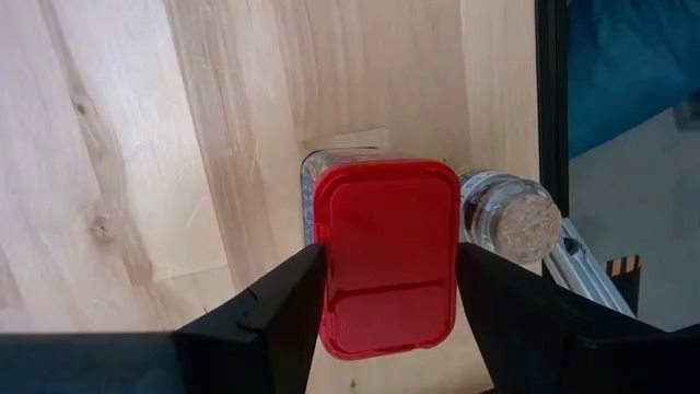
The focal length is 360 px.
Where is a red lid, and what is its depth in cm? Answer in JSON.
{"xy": [385, 201], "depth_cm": 10.6}
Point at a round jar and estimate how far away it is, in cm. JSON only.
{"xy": [509, 215], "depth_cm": 14.4}
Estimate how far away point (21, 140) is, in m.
0.151
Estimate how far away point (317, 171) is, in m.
0.154
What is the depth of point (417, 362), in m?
0.221
